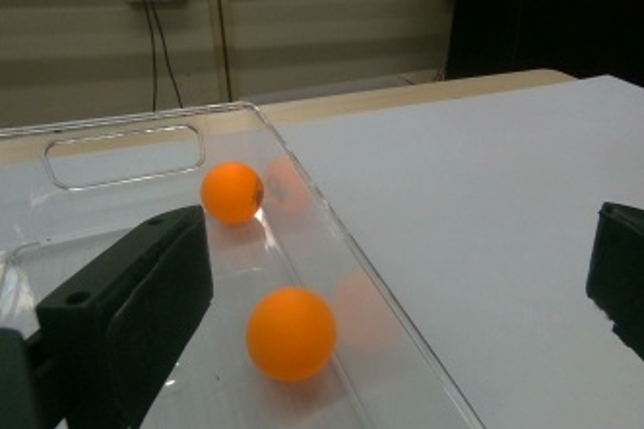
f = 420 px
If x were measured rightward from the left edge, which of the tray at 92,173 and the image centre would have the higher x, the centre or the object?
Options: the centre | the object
the centre

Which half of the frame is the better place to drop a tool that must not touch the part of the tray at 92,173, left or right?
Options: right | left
right

